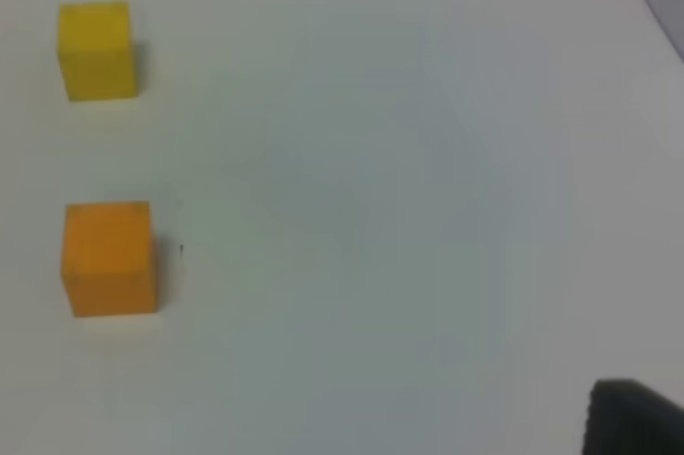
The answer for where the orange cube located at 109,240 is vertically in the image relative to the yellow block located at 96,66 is down.
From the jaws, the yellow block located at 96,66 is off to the left as seen in the photo.
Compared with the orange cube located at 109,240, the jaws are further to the right in the image.
